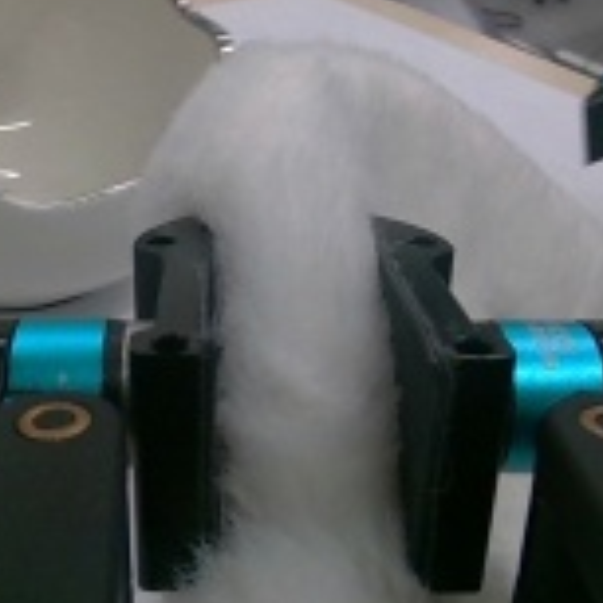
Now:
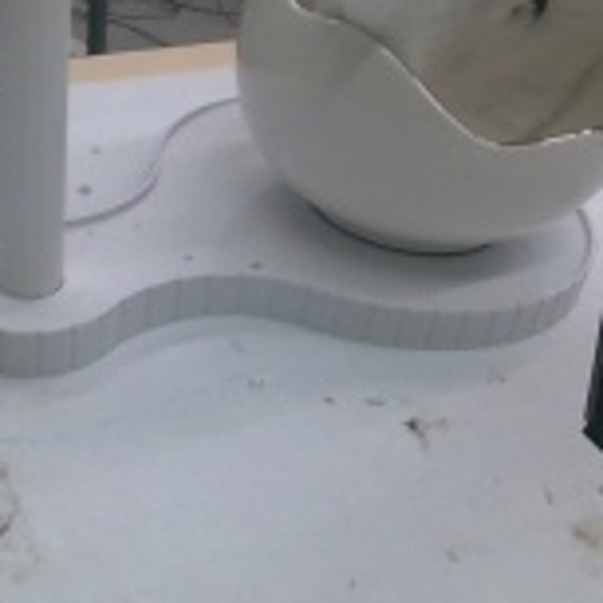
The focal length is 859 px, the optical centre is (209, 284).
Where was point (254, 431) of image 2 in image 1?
out of view
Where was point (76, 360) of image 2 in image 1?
out of view
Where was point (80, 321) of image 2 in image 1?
out of view
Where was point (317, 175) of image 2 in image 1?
out of view
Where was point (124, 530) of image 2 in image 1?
out of view
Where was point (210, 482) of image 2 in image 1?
out of view
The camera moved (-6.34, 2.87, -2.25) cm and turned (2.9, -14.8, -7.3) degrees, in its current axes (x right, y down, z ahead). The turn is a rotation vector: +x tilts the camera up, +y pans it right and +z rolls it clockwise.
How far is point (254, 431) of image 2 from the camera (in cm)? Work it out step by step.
Same point in image 1: out of view, so can't triangulate
Depth by eye ≈ 23.2 cm
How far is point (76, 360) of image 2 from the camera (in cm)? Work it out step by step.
Same point in image 1: out of view, so can't triangulate
Depth by eye ≈ 24.3 cm
